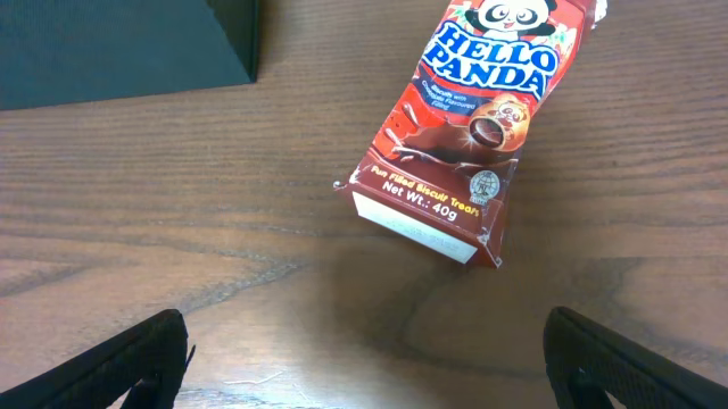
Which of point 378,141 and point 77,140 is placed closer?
point 378,141

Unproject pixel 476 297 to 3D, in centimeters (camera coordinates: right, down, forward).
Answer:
(5.4, 4.4, 17.1)

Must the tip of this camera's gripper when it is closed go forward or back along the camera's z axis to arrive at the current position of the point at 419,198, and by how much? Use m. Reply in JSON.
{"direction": "forward", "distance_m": 0.045}

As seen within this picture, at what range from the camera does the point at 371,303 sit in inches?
6.82

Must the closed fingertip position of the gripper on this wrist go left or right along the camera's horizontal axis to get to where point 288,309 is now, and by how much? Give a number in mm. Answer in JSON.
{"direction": "left", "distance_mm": 34}

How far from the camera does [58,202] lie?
0.664 ft

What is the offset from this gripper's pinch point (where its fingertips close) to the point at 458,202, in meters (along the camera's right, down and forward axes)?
(0.037, -0.035, 0.042)

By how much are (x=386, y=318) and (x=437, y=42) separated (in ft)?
0.418

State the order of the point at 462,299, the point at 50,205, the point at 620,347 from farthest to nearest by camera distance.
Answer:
the point at 50,205 → the point at 462,299 → the point at 620,347

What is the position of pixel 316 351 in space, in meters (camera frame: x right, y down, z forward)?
(-0.020, 0.068, 0.168)

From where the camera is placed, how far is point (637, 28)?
21.2 centimetres

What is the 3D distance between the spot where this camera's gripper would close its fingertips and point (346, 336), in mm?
79

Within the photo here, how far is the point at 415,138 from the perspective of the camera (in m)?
0.149

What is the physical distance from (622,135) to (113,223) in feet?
0.898

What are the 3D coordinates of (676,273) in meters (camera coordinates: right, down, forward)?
(0.145, 0.032, 0.168)

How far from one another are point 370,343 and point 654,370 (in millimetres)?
120

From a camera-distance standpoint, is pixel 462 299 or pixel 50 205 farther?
pixel 50 205

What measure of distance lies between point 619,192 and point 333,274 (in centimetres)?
14.7

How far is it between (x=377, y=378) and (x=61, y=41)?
0.716 ft

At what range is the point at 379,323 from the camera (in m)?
0.170

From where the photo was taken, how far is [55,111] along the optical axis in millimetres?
223

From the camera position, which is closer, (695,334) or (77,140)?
(695,334)

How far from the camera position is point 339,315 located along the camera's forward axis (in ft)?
0.566

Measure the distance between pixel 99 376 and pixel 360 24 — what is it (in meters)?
0.219

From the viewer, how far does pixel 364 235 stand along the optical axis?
184 mm

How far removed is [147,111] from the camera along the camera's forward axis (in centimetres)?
21.8

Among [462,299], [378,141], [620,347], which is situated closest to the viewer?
[620,347]
